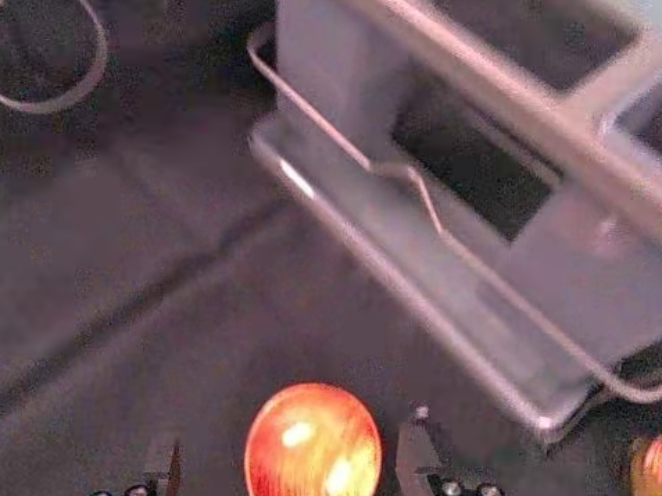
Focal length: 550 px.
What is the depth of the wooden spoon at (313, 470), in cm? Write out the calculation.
Real size ~ 6.1 cm
Edges: (244, 470), (379, 470)
Apparent size = 379 - 244 = 135 px
Distance = focal length * real size / apparent size = 550 * 6.1 / 135 = 24.9 cm
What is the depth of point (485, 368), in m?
0.276
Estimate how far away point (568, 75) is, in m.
0.181
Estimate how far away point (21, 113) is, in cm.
37.7
